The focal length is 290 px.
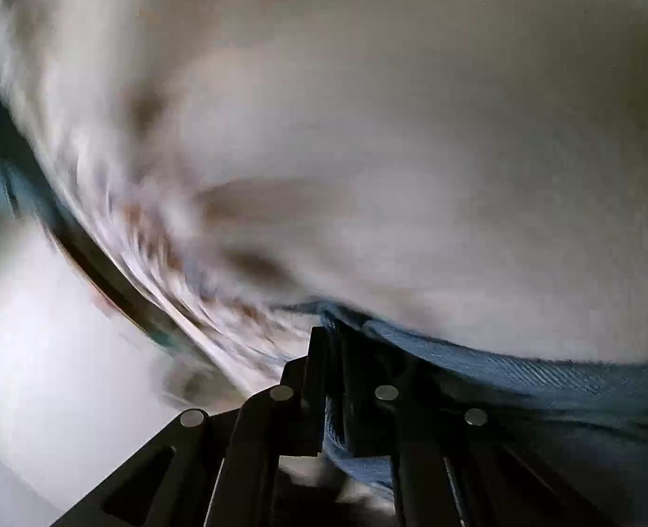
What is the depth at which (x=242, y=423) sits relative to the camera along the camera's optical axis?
6.6 cm

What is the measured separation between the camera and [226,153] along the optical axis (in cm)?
7.4

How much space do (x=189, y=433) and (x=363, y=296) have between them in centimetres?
6.7

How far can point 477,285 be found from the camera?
5.9 cm

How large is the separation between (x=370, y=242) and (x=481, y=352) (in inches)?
1.91

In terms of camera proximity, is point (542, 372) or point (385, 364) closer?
point (542, 372)

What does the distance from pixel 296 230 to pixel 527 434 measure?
10.0 cm

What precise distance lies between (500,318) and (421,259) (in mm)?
25

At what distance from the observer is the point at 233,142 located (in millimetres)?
69

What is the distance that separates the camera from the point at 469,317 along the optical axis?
6.7 centimetres

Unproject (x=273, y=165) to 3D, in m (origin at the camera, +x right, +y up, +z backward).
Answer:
(-0.013, 0.025, -0.069)

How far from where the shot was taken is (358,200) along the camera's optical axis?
0.207 ft

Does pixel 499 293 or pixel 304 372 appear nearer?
pixel 499 293

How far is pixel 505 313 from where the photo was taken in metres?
0.059

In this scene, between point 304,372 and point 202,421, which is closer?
point 202,421

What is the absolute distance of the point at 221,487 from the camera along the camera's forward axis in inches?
1.73

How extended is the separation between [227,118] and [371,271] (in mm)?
56

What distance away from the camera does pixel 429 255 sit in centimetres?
6.1

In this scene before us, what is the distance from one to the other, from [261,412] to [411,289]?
5.3 cm

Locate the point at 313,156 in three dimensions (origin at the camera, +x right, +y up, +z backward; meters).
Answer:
(-0.002, 0.023, -0.060)

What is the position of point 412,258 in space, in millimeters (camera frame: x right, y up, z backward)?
(21, 1, -65)
